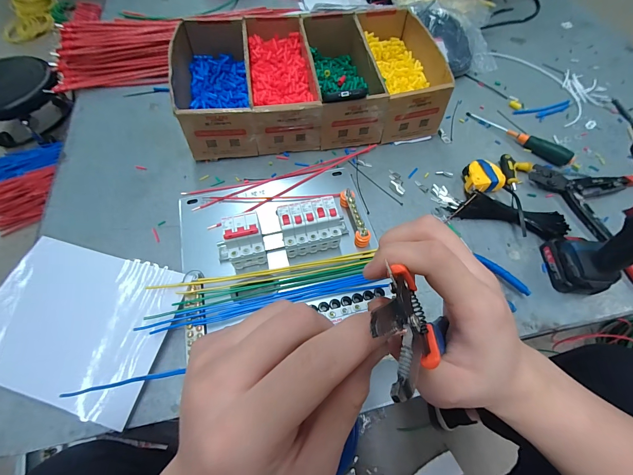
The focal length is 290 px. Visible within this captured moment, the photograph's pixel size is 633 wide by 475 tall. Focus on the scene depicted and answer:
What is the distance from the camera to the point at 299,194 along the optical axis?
1.836 ft

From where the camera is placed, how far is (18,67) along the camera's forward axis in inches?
48.63

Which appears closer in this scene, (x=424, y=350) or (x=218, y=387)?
(x=218, y=387)

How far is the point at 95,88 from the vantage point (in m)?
0.719

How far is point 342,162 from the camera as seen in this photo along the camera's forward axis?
61.0 centimetres

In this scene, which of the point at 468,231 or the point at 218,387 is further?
the point at 468,231

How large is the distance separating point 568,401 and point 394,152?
0.525 metres

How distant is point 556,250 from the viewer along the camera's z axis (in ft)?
1.608

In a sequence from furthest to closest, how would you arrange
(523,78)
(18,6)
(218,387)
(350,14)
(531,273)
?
(18,6) > (523,78) > (350,14) > (531,273) > (218,387)

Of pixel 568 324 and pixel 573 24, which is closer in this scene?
pixel 568 324

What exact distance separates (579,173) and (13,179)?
1.705 meters

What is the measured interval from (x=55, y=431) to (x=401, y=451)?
716 mm

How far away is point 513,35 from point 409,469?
1260mm

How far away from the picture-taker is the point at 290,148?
2.021 feet

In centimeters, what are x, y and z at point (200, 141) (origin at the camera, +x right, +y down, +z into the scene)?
(-22.0, -18.2, 55.9)

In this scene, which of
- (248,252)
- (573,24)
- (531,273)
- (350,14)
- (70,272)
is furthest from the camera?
(573,24)

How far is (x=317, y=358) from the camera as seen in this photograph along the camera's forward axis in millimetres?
116

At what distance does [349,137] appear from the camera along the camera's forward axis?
60.9 cm

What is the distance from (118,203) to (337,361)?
58.9 cm

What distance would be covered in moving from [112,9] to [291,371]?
125.7cm

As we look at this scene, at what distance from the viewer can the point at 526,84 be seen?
776 mm

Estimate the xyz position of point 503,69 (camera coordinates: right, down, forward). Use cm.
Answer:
(50.6, -45.4, 79.6)

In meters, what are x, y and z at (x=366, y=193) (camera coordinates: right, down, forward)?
(0.098, -0.087, 0.574)
